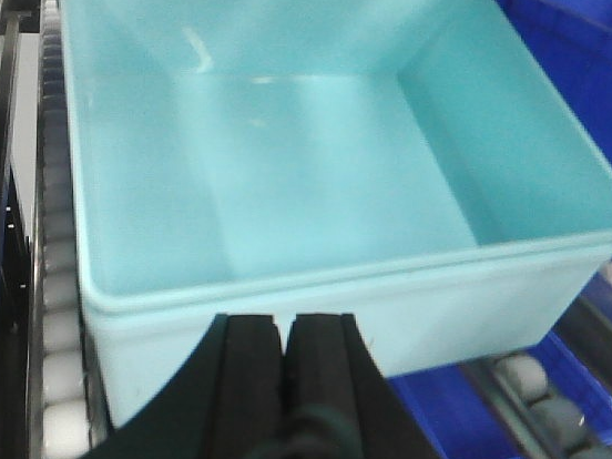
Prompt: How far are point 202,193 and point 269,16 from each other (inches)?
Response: Approx. 5.9in.

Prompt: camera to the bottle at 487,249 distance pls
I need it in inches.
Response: Not visible.

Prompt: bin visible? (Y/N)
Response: Y.

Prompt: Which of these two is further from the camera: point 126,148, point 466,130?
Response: Point 466,130.

